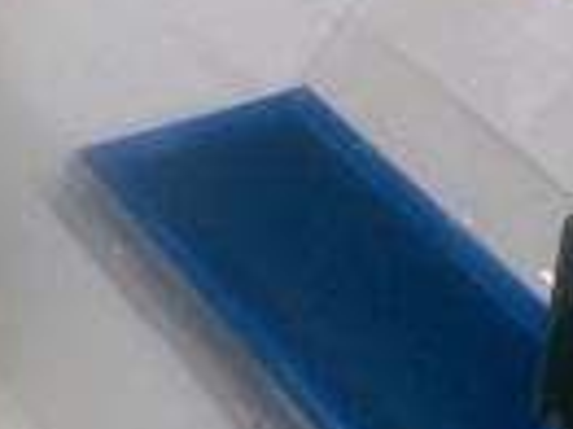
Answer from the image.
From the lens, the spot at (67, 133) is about 0.277 meters away.
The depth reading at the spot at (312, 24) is 0.367 meters.
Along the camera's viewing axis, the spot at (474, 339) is 0.246 meters out.
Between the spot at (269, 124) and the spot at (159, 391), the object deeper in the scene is the spot at (269, 124).
